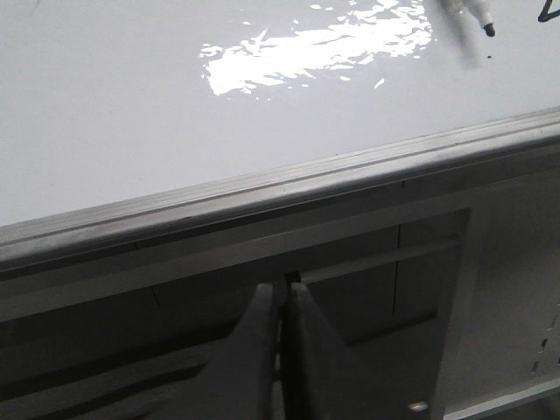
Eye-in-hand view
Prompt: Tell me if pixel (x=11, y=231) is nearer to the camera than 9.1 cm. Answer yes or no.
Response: No

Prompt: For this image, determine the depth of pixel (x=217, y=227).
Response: That's 24.4 cm.

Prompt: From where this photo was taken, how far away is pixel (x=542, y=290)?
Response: About 45.0 cm.

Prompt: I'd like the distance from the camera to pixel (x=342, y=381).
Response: Its depth is about 7.1 cm.

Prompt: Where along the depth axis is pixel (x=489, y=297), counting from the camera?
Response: Looks like 43.0 cm.

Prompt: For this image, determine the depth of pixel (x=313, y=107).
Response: Maybe 25.5 cm.

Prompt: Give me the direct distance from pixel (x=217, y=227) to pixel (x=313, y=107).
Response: It comes to 9.0 cm.

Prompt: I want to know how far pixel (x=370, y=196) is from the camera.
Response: The camera is 26.2 cm from pixel (x=370, y=196).

